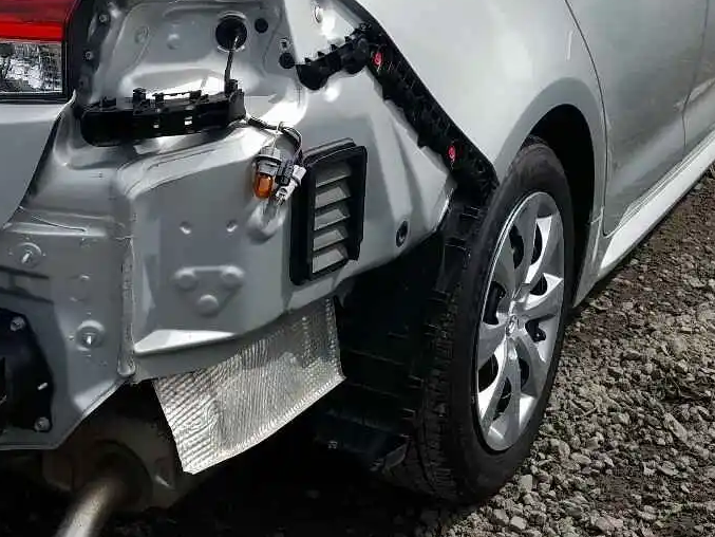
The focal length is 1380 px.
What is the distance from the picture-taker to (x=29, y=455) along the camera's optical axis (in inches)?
96.0

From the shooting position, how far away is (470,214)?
2.67 meters

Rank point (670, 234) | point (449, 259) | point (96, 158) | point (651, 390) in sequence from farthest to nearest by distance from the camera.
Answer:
point (670, 234) → point (651, 390) → point (449, 259) → point (96, 158)

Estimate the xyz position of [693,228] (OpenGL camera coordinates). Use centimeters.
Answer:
(116, 14, -487)

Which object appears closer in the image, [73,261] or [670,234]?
[73,261]

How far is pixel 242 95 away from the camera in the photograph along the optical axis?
6.94ft

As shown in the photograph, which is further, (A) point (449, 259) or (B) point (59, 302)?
(A) point (449, 259)

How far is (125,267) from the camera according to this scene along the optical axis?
2.07m

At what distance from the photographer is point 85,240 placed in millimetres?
2054

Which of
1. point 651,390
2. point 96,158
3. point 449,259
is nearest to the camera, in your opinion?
point 96,158

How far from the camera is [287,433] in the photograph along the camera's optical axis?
2.78 meters

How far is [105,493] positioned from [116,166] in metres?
0.64

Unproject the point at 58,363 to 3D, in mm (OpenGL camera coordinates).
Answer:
(-461, -145, -2129)

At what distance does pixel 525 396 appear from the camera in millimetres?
3168

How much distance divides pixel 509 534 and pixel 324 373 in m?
0.73

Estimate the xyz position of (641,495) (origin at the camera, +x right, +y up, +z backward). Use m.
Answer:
(0.63, -0.50, -3.21)

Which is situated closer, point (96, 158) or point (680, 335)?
point (96, 158)

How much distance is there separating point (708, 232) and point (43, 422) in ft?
10.5

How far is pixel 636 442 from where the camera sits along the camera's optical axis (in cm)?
344

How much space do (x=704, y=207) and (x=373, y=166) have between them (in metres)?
2.98

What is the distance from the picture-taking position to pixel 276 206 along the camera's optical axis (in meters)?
2.17

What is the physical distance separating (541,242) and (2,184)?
4.57 ft

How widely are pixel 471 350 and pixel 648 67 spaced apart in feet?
3.77
